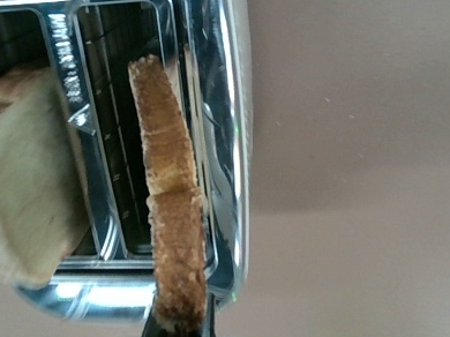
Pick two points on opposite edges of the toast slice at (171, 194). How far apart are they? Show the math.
Physical size ≈ 7.9 cm
Edge pixels: (157, 59), (186, 331)
Size in the image = √((186 - 157)² + (331 - 59)²) = 274 px
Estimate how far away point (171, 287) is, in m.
0.114
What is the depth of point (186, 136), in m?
0.124
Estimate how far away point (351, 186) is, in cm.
42.7
